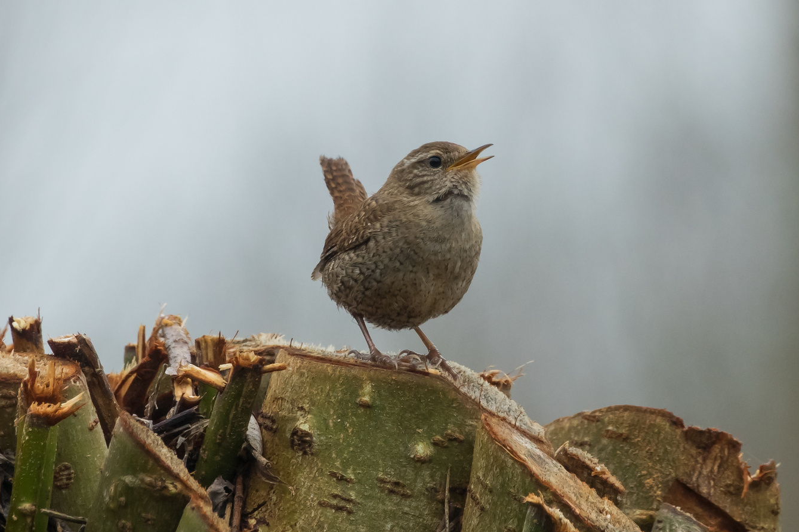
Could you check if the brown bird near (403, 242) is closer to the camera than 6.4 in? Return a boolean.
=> False
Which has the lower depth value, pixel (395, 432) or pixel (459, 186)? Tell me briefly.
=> Pixel (395, 432), I think.
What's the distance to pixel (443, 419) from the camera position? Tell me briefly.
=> Pixel (443, 419) sits about 9.7 in away.
